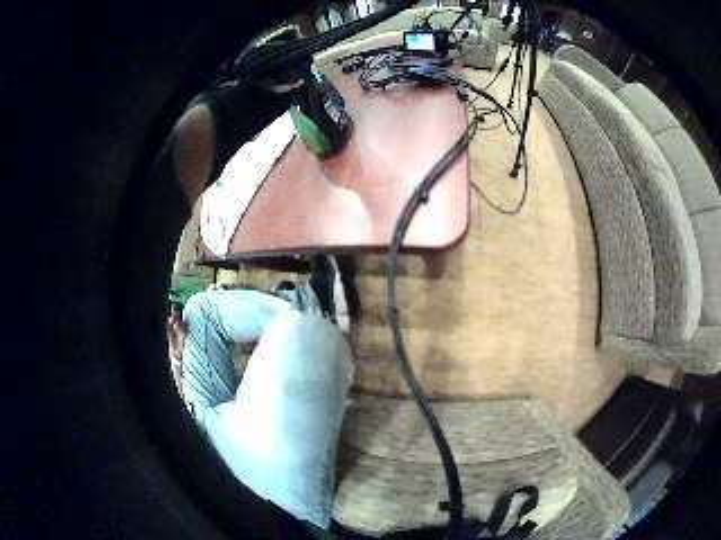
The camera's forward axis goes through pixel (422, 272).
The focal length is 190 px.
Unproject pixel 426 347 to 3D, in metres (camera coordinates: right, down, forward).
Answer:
(0.016, 0.289, 0.672)

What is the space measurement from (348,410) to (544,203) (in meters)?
1.176

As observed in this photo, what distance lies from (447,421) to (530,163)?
3.956ft

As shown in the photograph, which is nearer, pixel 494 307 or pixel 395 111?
pixel 395 111

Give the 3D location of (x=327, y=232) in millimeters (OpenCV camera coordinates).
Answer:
(-113, -47, 198)

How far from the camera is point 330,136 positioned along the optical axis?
0.609 feet

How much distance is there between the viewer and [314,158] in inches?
8.45

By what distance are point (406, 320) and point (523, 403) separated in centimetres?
54.8

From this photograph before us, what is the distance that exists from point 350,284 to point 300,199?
610 mm

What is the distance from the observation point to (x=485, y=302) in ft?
2.214

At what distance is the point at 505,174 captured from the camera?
0.764 m

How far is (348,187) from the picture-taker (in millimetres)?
202

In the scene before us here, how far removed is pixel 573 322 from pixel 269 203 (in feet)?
3.289

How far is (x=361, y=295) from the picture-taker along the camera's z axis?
0.758 meters

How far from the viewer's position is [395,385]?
2.131 ft

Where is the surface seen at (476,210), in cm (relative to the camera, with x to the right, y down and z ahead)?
(23.7, -27.3, 76.3)

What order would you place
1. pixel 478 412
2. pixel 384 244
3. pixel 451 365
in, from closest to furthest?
pixel 384 244
pixel 478 412
pixel 451 365

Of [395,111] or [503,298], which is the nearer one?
[395,111]

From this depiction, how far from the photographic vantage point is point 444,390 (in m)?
0.621

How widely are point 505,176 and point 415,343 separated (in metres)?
0.861

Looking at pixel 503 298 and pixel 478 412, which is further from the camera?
pixel 503 298

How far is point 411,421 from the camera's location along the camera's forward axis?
0.445 metres

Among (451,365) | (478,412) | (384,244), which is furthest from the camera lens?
(451,365)
